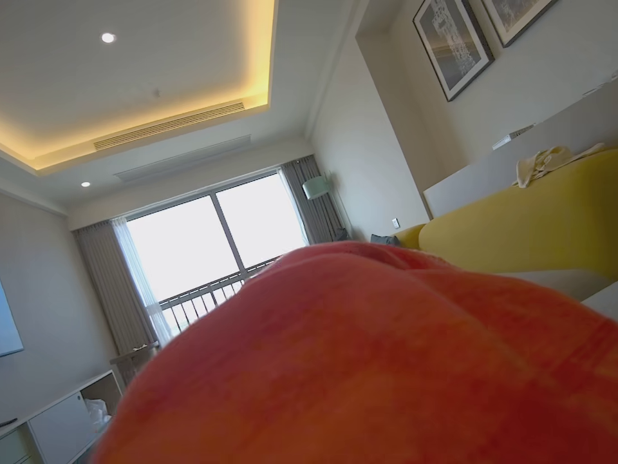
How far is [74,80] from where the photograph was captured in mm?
2278

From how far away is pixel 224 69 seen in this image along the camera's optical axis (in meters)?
2.71

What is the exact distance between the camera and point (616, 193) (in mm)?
841

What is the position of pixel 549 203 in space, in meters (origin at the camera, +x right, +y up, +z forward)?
(0.778, 0.092, 0.990)

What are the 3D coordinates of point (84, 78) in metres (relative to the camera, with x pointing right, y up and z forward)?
(-1.602, 1.090, 2.292)

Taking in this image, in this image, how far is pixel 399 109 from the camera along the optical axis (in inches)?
91.03

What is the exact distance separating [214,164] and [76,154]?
132.7 cm

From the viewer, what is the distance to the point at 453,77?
1.94m

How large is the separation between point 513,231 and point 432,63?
1.44 m

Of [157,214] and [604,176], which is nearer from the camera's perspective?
[604,176]

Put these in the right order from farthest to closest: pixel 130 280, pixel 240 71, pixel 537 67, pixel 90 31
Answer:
pixel 130 280 > pixel 240 71 > pixel 90 31 > pixel 537 67

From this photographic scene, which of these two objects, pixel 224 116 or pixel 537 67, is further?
pixel 224 116

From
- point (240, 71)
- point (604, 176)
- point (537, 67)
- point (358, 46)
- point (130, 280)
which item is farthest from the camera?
point (130, 280)

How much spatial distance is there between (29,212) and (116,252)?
2.678 ft

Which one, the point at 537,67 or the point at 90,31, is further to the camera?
the point at 90,31

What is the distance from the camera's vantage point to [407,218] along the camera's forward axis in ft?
8.03

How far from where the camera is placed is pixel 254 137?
12.106 feet

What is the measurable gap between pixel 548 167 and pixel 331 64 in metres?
2.24

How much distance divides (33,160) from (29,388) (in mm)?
1937

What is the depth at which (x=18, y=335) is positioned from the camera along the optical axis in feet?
6.93

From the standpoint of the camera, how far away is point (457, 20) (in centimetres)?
178.9

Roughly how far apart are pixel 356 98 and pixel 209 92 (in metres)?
1.33

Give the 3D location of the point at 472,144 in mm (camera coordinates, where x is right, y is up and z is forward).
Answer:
(1026, 551, 1956)
